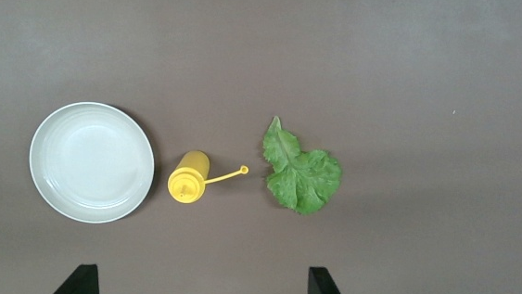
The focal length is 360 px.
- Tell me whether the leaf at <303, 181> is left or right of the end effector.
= right
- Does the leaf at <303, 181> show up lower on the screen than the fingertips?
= no
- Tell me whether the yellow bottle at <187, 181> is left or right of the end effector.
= left
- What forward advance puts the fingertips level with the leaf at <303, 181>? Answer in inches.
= 16.6
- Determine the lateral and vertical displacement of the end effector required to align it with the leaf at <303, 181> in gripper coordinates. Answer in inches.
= 5.3 right, 1.9 down
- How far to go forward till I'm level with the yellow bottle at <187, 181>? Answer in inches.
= 11.3
